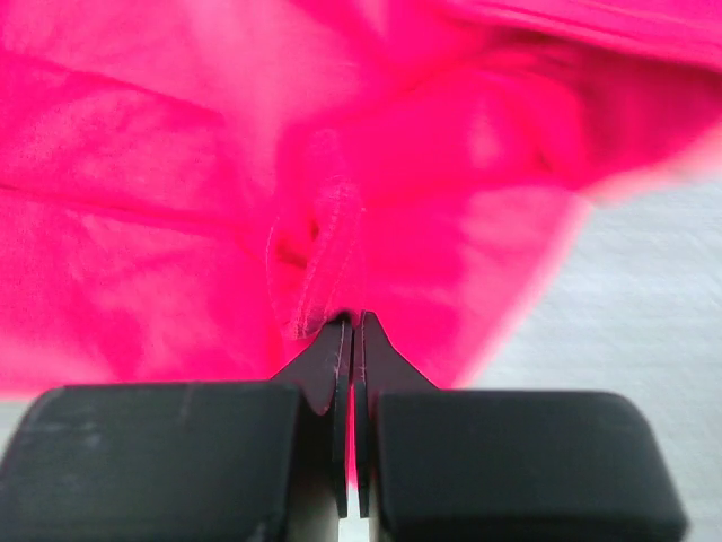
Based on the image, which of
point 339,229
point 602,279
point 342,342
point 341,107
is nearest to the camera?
point 342,342

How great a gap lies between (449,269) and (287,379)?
118 millimetres

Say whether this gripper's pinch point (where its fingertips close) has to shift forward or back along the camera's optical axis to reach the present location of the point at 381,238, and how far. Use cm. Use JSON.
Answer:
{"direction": "forward", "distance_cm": 3.8}

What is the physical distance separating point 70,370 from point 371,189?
6.03 inches

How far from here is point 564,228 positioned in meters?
0.20

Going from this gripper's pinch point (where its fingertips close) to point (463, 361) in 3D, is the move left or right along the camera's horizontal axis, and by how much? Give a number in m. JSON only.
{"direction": "right", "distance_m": 0.048}

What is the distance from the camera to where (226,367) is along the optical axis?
7.75 inches

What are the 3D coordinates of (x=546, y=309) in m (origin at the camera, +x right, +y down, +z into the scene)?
(0.087, 0.019, 0.209)

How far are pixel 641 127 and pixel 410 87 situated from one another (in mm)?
96

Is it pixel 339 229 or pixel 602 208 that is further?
pixel 602 208

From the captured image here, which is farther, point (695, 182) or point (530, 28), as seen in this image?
point (695, 182)

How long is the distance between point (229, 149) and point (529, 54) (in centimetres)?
13.1

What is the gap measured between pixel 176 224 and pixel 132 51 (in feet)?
0.24

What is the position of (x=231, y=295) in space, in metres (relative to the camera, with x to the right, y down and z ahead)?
(-0.058, 0.011, 0.195)

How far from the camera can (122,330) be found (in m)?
0.19

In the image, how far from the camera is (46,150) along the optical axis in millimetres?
182

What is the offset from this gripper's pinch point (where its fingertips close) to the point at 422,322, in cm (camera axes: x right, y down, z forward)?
(2.8, 0.4, 4.1)

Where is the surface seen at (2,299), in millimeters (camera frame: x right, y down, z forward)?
(-156, 13, 190)

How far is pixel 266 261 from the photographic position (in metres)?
0.19

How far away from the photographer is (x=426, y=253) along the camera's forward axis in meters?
0.19

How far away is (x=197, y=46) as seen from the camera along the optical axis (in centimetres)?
18.1

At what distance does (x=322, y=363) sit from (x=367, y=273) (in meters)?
0.09

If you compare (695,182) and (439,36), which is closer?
(439,36)

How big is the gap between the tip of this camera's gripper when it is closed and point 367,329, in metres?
0.03

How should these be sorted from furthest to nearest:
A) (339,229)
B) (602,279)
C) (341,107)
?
(602,279), (341,107), (339,229)

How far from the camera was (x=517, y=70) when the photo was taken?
18.0 cm

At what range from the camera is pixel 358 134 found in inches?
7.18
